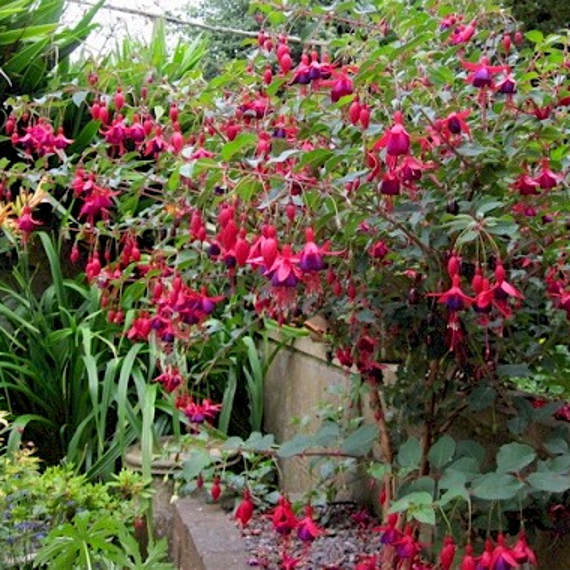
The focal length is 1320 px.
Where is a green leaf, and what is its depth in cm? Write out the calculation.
Pixel: (495, 486)
Edge pixels: (470, 488), (522, 485)
Size in the image = √((522 - 470)² + (488 - 485)²) = 52 px
Actual size ≈ 7.0 cm
Distance from the camera = focal length · actual size / size in the image = 1320 · 7.0 / 52 = 177.7 cm
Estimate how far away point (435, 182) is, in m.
1.851
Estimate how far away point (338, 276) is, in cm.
199.4
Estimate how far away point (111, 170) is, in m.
2.402
